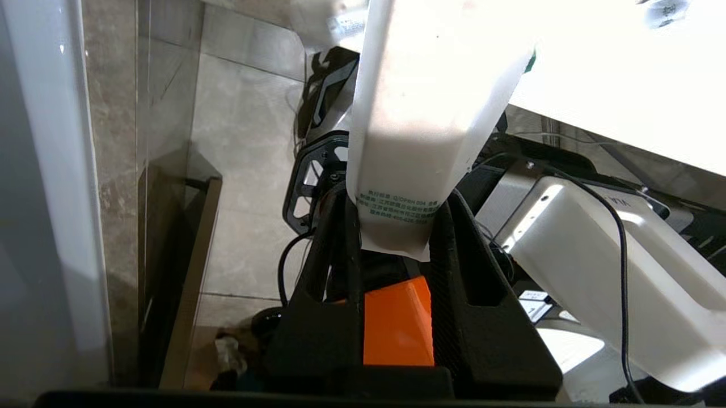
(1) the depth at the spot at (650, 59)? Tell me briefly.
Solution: Seen from the camera, the spot at (650, 59) lies at a depth of 31.6cm.
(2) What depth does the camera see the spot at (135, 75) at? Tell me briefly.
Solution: In camera coordinates, the spot at (135, 75) has a depth of 39.4cm.
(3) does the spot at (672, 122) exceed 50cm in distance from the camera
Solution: no
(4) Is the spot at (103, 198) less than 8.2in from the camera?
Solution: no
